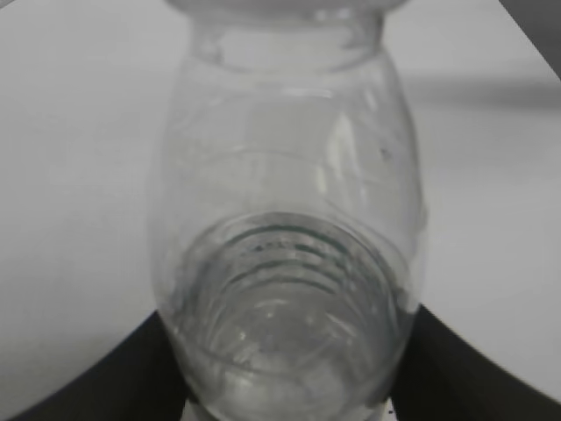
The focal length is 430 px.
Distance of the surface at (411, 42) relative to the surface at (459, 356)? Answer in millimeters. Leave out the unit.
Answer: 375
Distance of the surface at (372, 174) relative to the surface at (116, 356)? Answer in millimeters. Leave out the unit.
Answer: 209
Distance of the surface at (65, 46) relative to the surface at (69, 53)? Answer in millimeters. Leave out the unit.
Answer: 18
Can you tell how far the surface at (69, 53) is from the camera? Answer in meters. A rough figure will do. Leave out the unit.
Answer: 0.40
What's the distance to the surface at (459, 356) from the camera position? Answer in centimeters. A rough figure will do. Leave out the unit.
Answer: 8
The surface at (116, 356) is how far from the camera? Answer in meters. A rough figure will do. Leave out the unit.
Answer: 0.09
